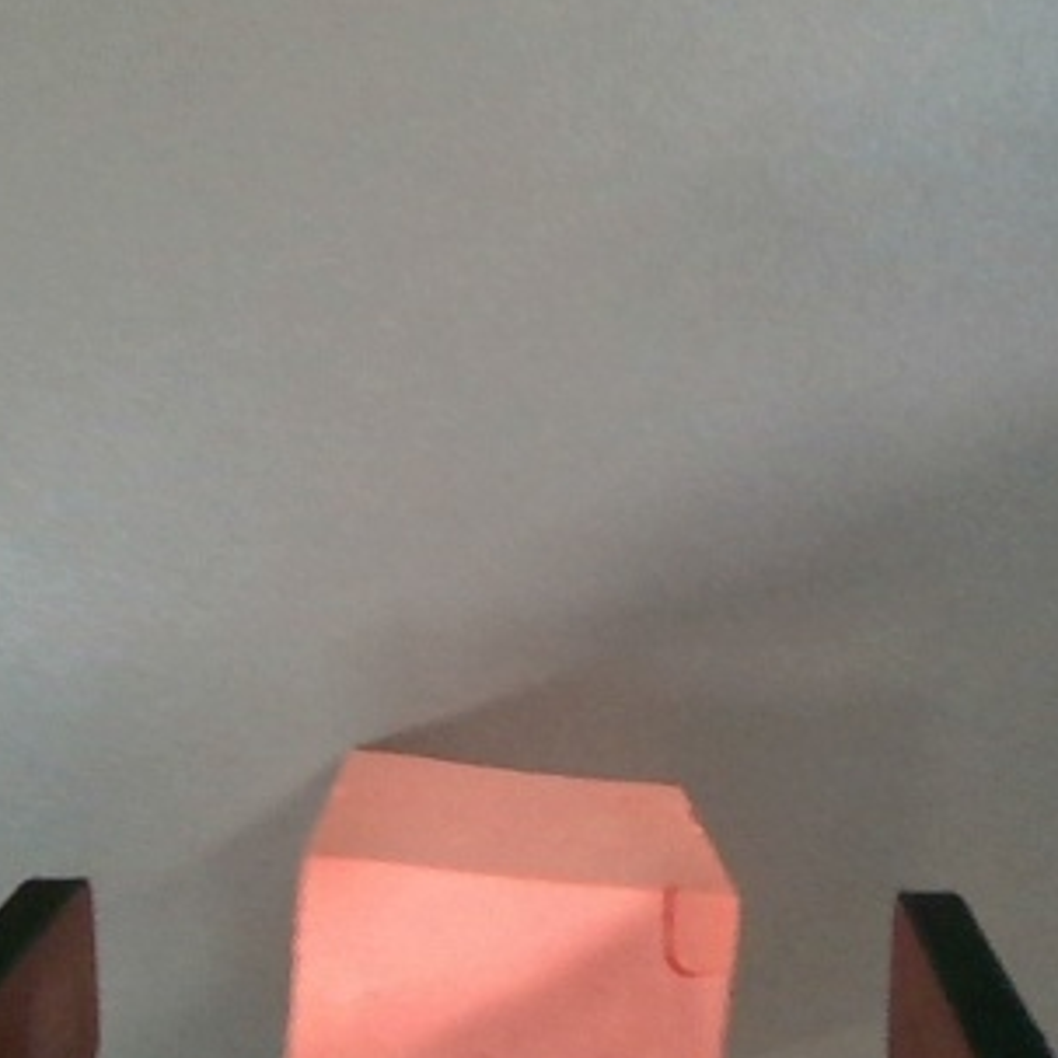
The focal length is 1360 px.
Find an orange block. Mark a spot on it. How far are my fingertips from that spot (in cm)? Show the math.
Where the fingertips would meet: at (495, 959), depth ≈ 16.4 cm
Orange block: at (511, 1000), depth ≈ 19.0 cm
Forward = object depth - fingertip depth = 19.0 - 16.4 = 2.6 cm
Right of the fingertips ≈ 0.1 cm
Down from the fingertips ≈ 1.5 cm
Distance = sqrt(forward^2 + right^2 + down^2) = sqrt(2.6^2 + 0.1^2 + 1.5^2) = 3.0 cm
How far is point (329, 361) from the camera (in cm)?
24.5
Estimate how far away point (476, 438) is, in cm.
24.7
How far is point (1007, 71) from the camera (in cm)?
24.9
